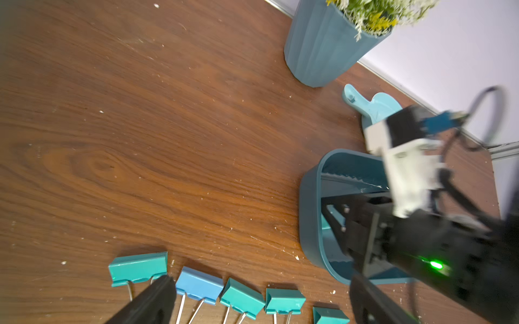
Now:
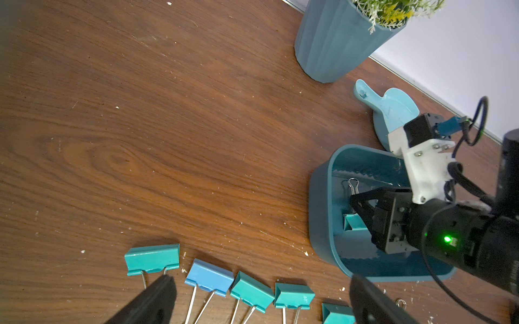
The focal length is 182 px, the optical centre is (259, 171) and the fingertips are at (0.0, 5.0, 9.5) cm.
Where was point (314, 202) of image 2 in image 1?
[304, 206]
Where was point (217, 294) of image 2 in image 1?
[206, 302]
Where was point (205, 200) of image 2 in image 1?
[194, 206]
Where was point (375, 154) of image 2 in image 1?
[363, 158]
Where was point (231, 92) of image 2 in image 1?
[221, 96]
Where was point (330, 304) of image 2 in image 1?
[321, 308]
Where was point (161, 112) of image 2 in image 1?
[148, 117]
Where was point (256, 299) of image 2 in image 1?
[246, 306]
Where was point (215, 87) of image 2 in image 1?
[204, 91]
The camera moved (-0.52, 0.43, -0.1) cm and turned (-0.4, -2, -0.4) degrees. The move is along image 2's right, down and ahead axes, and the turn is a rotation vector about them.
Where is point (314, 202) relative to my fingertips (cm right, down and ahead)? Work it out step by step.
Same point in image 1: (304, 206)
Lens distortion: small
With the camera's turn undone = (304, 206) rotated by (0.4, 2, 0.4) degrees = (310, 205)
Parallax in x = 310 - 314 = -4 px, too small to triangulate
Estimated depth ≈ 25.7 cm
Right of the camera ≈ 7.8 cm
Down from the camera ≈ 4.1 cm
Offset = (right, down, depth) - fingertips = (7.8, 4.1, 25.7) - (0.0, 5.0, 9.5) = (7.8, -0.9, 16.2) cm
Between the fingers? no
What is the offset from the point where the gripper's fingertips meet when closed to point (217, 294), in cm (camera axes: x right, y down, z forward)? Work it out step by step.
Same point in image 1: (206, 302)
Lens distortion: small
With the camera's turn undone = (206, 302) rotated by (0.4, 2, 0.4) degrees = (212, 299)
Parallax in x = 212 - 217 = -5 px, too small to triangulate
Estimated depth ≈ 21.7 cm
Right of the camera ≈ -5.0 cm
Down from the camera ≈ 13.6 cm
Offset = (right, down, depth) - fingertips = (-5.0, 13.6, 21.7) - (0.0, 5.0, 9.5) = (-5.0, 8.6, 12.2) cm
Between the fingers? no
